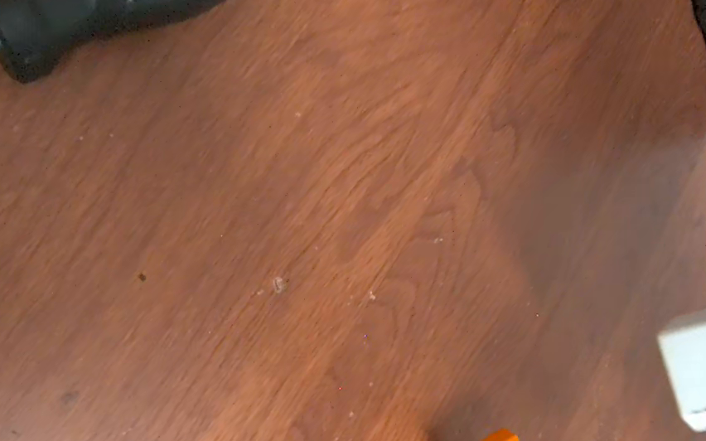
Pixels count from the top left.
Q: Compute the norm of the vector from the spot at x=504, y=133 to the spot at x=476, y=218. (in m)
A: 0.042
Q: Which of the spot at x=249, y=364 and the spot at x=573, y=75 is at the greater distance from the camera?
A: spot at x=573, y=75
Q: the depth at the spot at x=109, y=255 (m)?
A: 0.168
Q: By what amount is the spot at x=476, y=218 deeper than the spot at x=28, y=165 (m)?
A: 0.115
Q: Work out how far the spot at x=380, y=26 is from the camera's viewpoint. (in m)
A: 0.236
